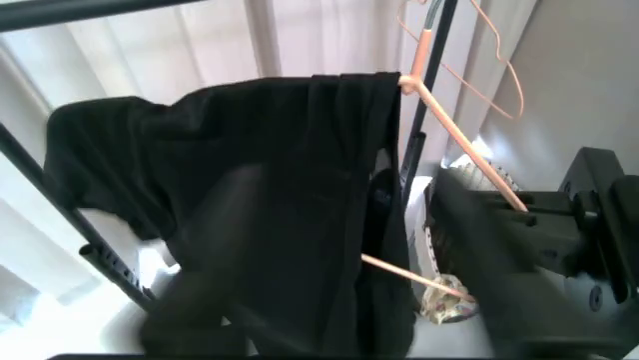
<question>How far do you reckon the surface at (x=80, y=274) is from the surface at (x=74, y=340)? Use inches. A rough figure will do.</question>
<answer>9 inches</answer>
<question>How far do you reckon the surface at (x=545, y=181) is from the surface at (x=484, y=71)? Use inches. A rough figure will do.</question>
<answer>24 inches</answer>
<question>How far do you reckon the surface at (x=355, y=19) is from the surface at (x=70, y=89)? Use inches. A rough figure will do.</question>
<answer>29 inches</answer>
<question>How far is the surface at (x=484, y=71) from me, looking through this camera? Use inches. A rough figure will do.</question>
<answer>51 inches</answer>
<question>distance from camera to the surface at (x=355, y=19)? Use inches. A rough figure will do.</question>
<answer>36 inches</answer>
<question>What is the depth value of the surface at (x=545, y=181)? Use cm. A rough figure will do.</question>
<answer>147 centimetres</answer>
